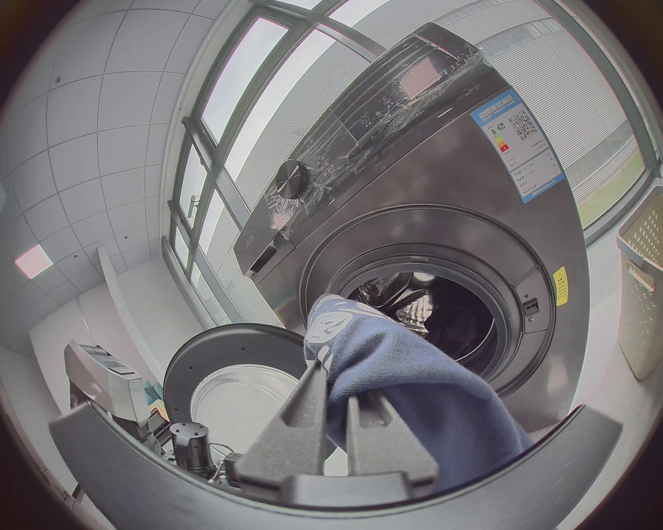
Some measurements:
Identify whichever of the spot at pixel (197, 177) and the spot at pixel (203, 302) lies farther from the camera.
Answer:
the spot at pixel (203, 302)
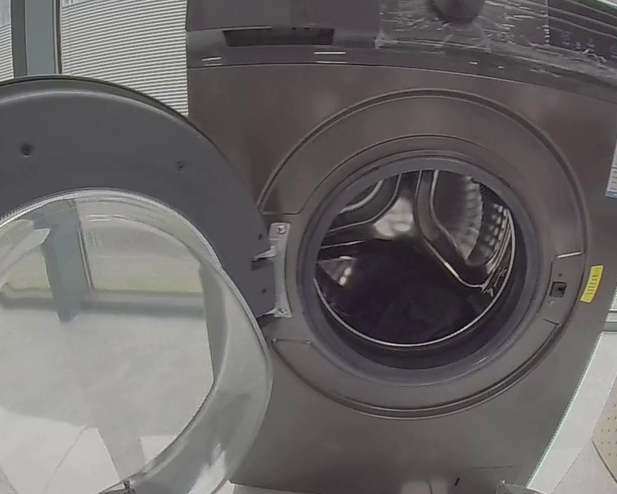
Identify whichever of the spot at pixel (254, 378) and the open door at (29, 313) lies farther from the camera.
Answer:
the spot at pixel (254, 378)
